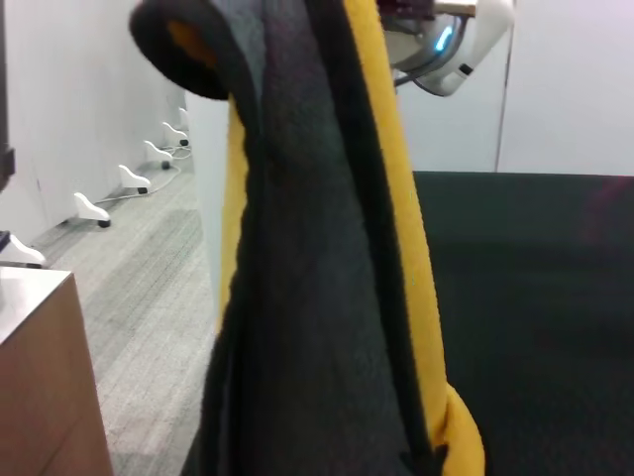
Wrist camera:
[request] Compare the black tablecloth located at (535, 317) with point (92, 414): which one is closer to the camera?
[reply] the black tablecloth located at (535, 317)
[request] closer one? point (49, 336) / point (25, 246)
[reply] point (49, 336)
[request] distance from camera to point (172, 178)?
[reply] 124.0 inches
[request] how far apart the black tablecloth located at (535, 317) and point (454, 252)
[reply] 4.5 inches
